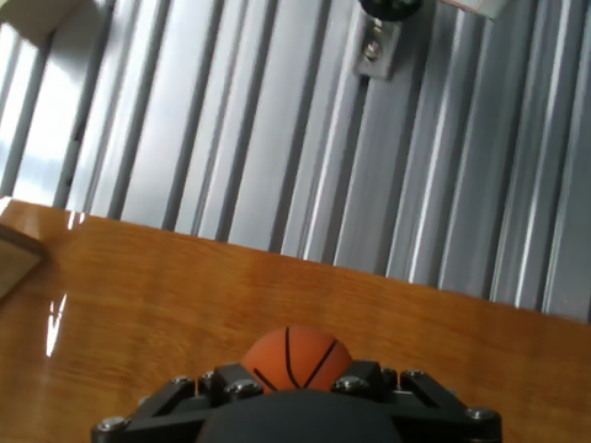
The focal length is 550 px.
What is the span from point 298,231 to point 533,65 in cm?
21.7

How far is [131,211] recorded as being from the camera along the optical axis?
403mm

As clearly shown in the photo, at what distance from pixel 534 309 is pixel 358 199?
0.491 ft

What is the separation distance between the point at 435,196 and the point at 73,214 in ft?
0.85

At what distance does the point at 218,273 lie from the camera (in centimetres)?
39.7

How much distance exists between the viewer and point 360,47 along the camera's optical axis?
1.325ft

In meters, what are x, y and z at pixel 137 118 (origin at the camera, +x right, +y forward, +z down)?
(-0.115, 0.409, -0.075)

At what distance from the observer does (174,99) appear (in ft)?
1.35

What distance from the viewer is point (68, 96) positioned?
40.9 cm

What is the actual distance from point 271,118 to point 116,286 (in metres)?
0.16

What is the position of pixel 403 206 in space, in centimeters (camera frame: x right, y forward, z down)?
(7.9, 40.6, -1.1)

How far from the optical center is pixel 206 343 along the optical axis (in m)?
0.39

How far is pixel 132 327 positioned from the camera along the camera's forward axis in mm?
392

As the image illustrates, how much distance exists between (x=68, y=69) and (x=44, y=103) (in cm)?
3.0

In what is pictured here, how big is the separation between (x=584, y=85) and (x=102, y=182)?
363 mm

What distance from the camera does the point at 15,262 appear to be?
37.4 centimetres

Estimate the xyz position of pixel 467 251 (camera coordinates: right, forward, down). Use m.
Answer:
(0.125, 0.404, 0.022)

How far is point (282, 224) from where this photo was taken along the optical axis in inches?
15.90
